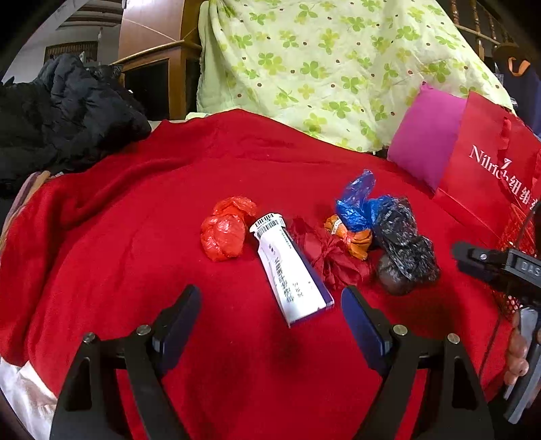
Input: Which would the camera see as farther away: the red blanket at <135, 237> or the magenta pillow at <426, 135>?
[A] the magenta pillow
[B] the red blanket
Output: [A]
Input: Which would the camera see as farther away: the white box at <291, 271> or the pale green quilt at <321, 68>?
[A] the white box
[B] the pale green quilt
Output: [B]
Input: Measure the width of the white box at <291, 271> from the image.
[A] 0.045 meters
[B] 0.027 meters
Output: [A]
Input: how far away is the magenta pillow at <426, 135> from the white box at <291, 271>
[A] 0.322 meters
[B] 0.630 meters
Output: [B]
